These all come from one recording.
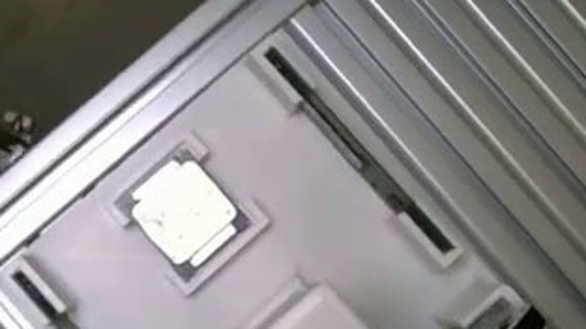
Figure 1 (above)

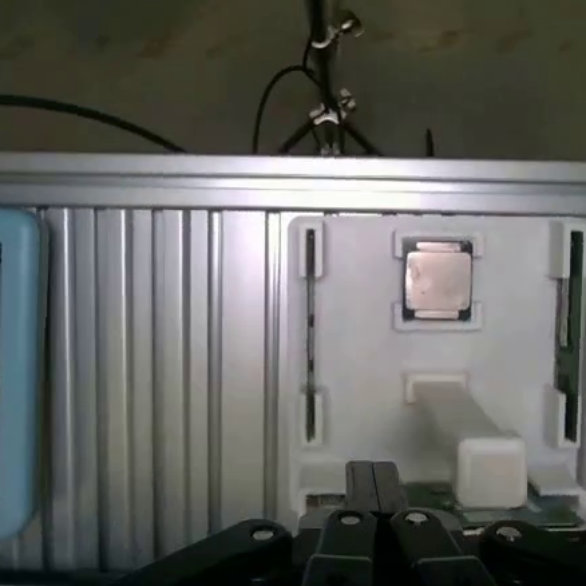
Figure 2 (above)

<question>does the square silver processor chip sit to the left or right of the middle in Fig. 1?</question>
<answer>left</answer>
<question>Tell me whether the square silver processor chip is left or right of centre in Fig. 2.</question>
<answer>right</answer>
